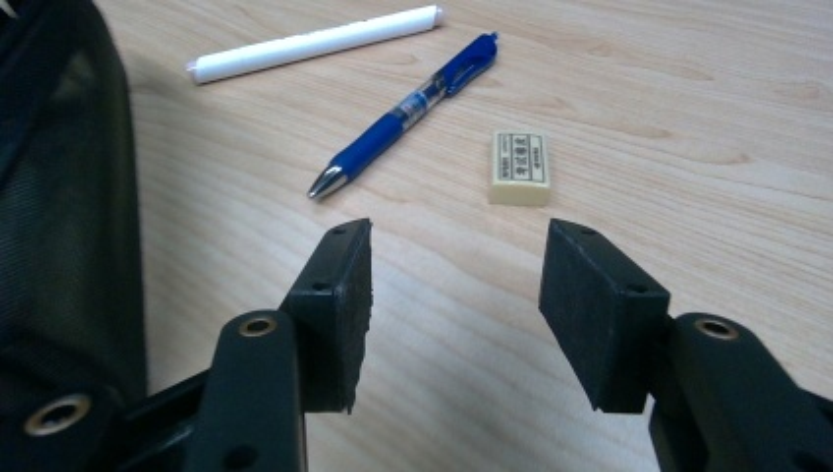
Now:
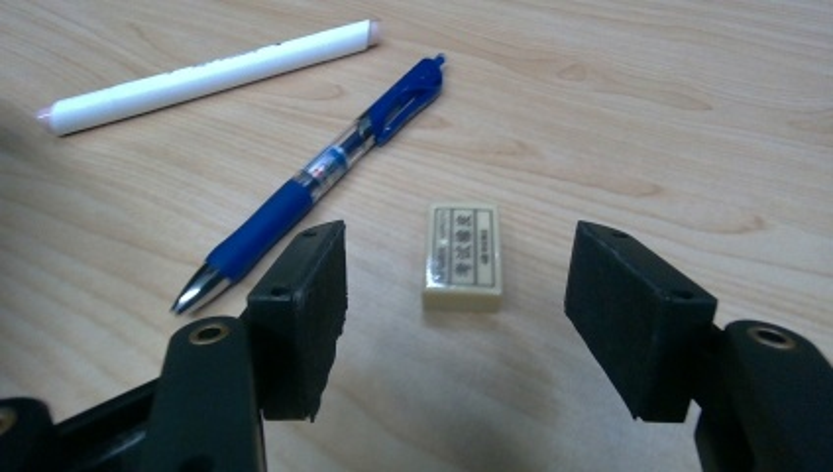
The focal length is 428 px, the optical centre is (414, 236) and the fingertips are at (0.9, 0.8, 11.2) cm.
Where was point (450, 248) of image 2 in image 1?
[511, 158]
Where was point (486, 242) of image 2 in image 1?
[537, 155]
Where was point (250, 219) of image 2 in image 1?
[359, 138]
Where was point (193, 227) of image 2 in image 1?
[310, 147]
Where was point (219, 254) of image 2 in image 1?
[339, 158]
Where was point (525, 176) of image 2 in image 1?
[563, 121]
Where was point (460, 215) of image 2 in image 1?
[517, 138]
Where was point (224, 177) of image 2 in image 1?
[329, 116]
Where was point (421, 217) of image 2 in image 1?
[484, 146]
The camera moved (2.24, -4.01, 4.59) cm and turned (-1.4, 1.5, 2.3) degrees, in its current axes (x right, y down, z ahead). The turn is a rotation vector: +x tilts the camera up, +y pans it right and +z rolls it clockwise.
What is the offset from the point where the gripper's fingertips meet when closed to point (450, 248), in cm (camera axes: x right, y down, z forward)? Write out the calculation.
Match in image 1: (511, 158)
Lens distortion: small
Corrected for the turn = (511, 158) rotated by (1.4, -1.5, -2.3) degrees = (496, 144)
Disparity in y = 144 − 248 = -104 px
Pixels from centre = 144 − 236 = -92 px
Depth = (focal length × move down − pixels from centre × move ahead) / disparity = (428 × (-4.01) − (-92) × 4.59) / (-104) = (-1716.28 − (-422.28)) / (-104) = -1294 / (-104) = 12.4 cm
Right of the camera = (x − centre x) × depth / focal length = (450 − 414) × 12.4 / 428 = 1.0 cm
Down from the camera = (y − centre y) × depth / focal length = (248 − 236) × 12.4 / 428 = 0.3 cm
From the fingertips = (right, down, depth) − fingertips = (1.0, 0.3, 12.4) − (0.9, 0.8, 11.2) = (0.1, -0.5, 1.2) cm
Would the fingertips close on that exact spot? maybe
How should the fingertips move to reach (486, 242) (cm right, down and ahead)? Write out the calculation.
Match in image 1: (537, 155)
Lens distortion: small
Corrected for the turn = (537, 155) rotated by (1.4, -1.5, -2.3) degrees = (522, 140)
Disparity in y = 140 − 242 = -102 px
Pixels from centre = 140 − 236 = -96 px
Depth = (focal length × move down − pixels from centre × move ahead) / disparity = (428 × (-4.01) − (-96) × 4.59) / (-102) = (-1716.28 − (-440.64)) / (-102) = -1275.64 / (-102) = 12.5 cm
Right of the camera = (x − centre x) × depth / focal length = (486 − 414) × 12.5 / 428 = 2.1 cm
Down from the camera = (y − centre y) × depth / focal length = (242 − 236) × 12.5 / 428 = 0.2 cm
From the fingertips = (right, down, depth) − fingertips = (2.1, 0.2, 12.5) − (0.9, 0.8, 11.2) = (1.2, -0.6, 1.3) cm
Would the fingertips close on that exact spot? maybe
